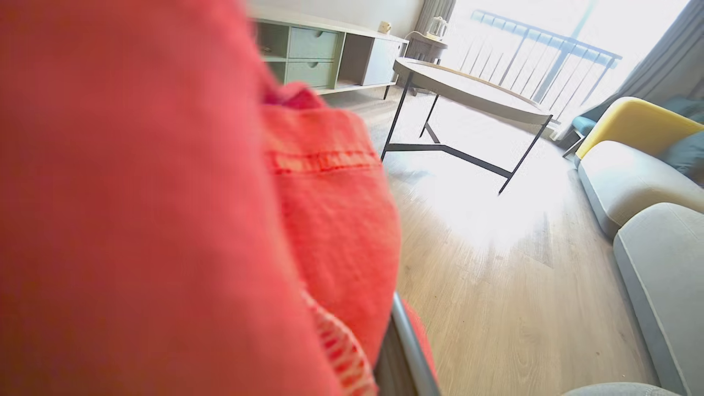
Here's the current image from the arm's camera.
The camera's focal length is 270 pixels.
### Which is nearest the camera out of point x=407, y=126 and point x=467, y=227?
point x=467, y=227

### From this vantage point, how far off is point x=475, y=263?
about 0.96 meters

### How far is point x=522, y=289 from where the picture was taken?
about 0.91 meters

